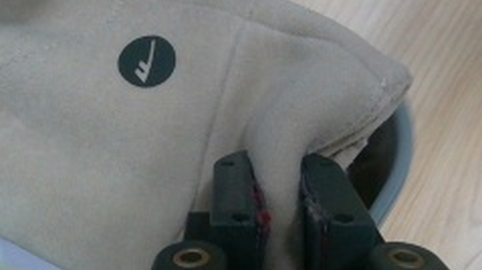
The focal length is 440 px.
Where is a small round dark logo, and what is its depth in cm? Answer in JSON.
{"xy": [148, 59], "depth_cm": 13.2}
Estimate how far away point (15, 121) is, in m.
0.112
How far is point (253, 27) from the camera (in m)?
0.141
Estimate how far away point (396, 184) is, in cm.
11.4
